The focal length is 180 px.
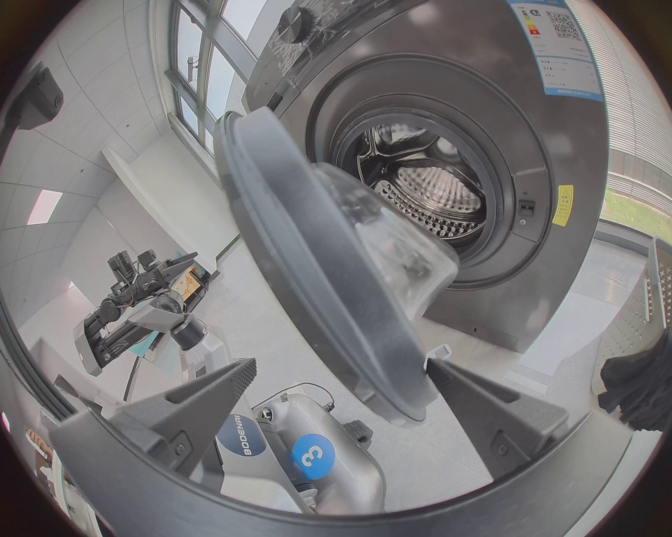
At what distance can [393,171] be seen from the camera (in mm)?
577

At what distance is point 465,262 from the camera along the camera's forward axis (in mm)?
291

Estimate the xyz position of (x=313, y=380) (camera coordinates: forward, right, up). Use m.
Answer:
(0.644, -0.089, -0.439)

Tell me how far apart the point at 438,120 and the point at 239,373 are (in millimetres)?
287

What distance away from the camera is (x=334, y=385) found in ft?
1.938

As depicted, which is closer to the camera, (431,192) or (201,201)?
(431,192)

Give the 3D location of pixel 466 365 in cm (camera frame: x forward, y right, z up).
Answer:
(41.8, 37.6, -27.9)

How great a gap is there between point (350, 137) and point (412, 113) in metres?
0.112

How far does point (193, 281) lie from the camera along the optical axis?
2.138 meters

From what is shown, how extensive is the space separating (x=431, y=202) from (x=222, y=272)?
297.1cm

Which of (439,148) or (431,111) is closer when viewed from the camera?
(431,111)

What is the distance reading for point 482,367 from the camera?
387 millimetres

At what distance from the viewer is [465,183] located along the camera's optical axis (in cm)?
43.0

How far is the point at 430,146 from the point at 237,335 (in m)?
1.472

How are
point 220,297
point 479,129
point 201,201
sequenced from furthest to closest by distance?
1. point 201,201
2. point 220,297
3. point 479,129

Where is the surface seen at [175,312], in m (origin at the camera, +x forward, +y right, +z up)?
(0.330, -0.369, -0.101)

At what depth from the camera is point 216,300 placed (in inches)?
73.95

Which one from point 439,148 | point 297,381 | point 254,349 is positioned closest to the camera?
point 439,148

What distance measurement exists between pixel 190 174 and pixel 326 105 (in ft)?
11.392

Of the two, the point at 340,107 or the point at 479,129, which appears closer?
the point at 479,129

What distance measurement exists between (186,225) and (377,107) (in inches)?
126.71

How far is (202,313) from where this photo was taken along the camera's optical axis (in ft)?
6.184

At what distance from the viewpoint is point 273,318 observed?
3.494 feet
